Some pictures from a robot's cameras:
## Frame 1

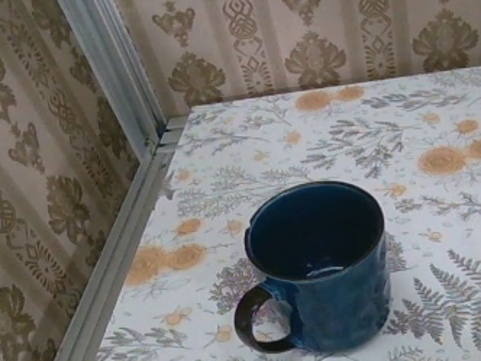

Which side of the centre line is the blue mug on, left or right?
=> right
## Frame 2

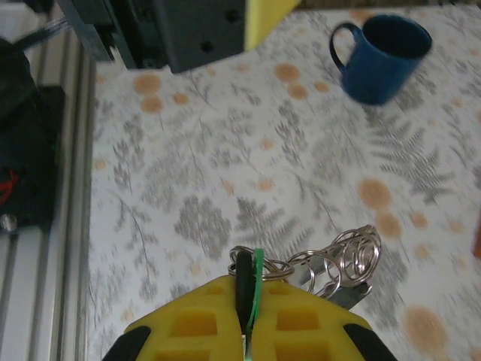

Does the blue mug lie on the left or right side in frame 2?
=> right
